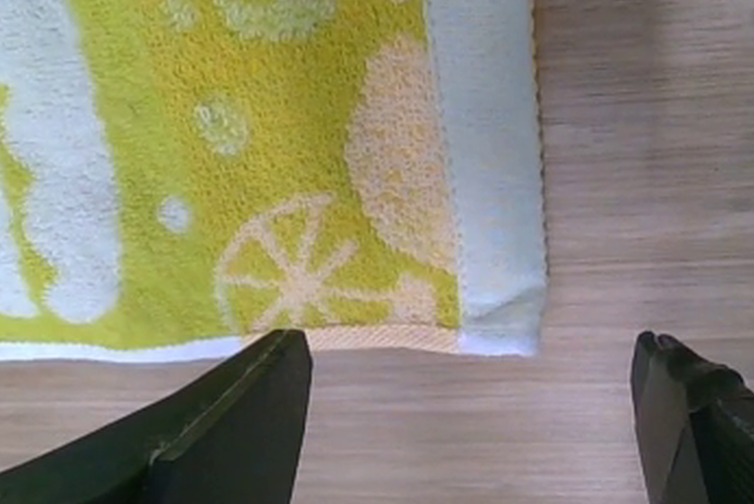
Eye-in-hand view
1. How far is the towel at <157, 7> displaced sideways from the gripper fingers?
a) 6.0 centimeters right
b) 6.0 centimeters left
b)
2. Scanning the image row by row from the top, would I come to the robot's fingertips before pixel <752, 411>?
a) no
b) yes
b)
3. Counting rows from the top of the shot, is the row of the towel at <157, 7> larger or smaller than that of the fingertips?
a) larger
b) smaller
b)
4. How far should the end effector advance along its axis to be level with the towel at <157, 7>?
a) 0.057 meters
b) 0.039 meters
a)
